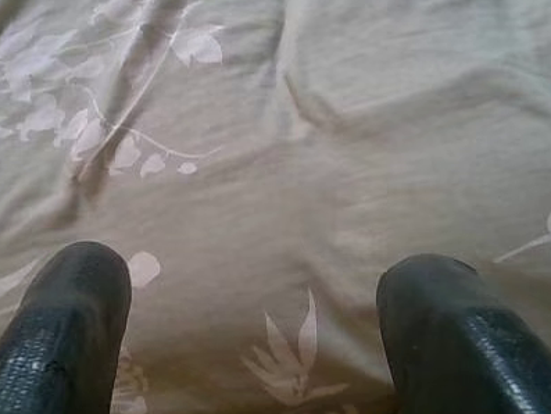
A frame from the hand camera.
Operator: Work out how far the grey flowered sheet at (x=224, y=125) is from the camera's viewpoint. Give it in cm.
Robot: 34.0 centimeters
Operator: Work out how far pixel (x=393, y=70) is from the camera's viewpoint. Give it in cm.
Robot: 34.2 centimeters
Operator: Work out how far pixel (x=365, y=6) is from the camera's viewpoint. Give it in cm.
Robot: 36.1 centimeters
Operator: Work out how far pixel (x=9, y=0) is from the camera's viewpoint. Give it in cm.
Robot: 39.3 centimeters
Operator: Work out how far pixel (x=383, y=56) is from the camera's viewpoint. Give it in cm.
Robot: 34.7 centimeters
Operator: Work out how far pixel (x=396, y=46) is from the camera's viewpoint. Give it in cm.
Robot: 34.8 centimeters
